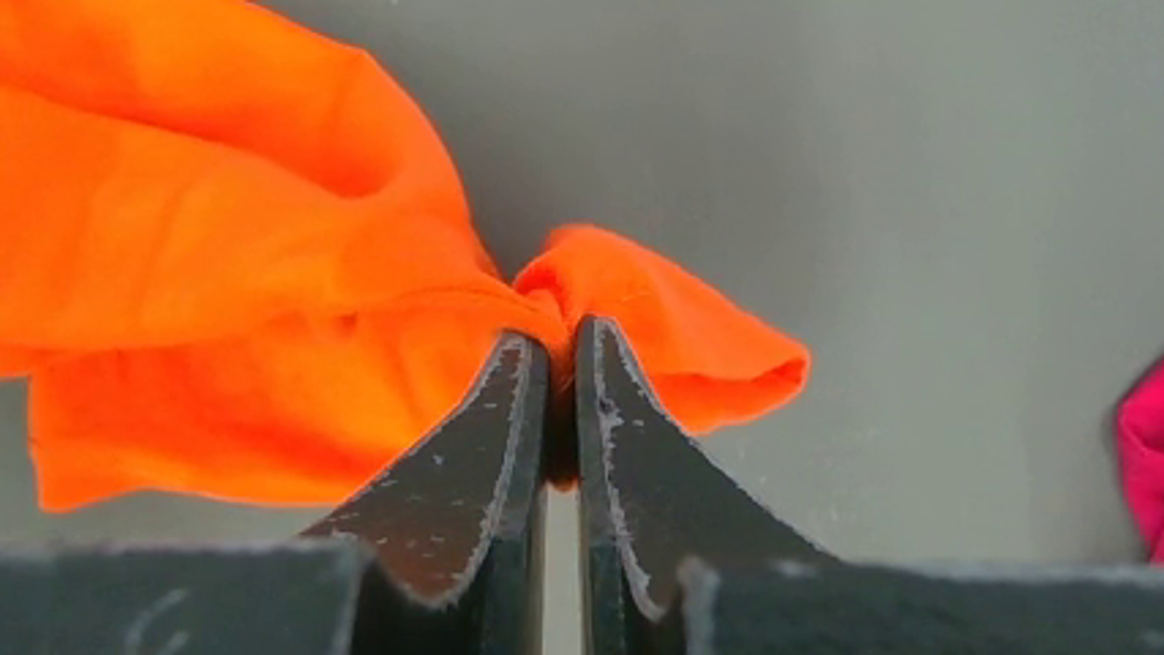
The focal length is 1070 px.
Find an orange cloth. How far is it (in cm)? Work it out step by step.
Position in the image: (23, 151)
Opposite edges: (40, 492), (300, 28)
Span in the image = √((300 - 40)² + (492 - 28)²) = 532 px
Actual span ≈ 17.9 cm
Distance from the camera = focal length · actual span / span in the image = 1070 · 17.9 / 532 = 36.0 cm
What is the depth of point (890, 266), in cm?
40.6
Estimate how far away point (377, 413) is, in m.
0.357
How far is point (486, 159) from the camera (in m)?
0.403
